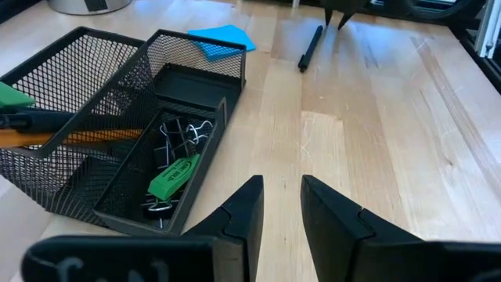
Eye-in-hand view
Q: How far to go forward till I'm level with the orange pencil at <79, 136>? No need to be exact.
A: 3 centimeters
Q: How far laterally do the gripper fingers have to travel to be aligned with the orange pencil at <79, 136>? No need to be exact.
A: Left: 10 centimeters
